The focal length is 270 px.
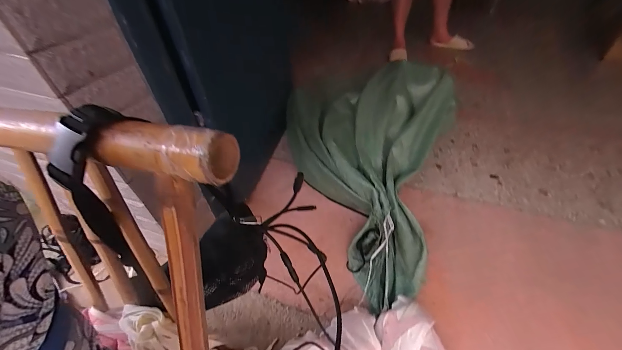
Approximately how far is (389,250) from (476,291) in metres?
0.250

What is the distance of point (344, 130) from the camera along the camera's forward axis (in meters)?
0.809

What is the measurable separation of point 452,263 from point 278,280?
0.495 metres

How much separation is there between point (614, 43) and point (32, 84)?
2597 millimetres

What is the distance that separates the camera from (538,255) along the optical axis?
761mm

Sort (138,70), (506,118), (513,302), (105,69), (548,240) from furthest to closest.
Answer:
(506,118) → (548,240) → (513,302) → (138,70) → (105,69)

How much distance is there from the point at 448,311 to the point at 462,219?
30.9cm

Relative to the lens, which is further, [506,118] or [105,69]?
[506,118]

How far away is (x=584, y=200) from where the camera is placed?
873 mm

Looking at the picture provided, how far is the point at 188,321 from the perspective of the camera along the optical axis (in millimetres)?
276

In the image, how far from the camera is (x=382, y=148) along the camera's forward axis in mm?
791

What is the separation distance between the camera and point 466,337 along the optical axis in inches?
24.77

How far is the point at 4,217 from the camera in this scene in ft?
0.493

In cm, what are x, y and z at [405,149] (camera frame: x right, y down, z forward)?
(28.3, -7.6, 80.5)

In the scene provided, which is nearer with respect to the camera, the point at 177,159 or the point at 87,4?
the point at 177,159

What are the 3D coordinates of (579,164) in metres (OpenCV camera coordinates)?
(1.011, -0.038, 1.007)

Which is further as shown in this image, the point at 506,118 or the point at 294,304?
the point at 506,118

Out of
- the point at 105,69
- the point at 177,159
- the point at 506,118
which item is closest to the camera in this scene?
the point at 177,159

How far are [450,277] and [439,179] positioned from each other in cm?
36.2

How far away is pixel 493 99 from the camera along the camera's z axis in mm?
1542

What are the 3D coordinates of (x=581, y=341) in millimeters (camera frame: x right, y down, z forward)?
(617, 380, 611)

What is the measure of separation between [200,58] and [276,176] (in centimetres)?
49.2

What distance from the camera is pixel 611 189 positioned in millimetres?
911
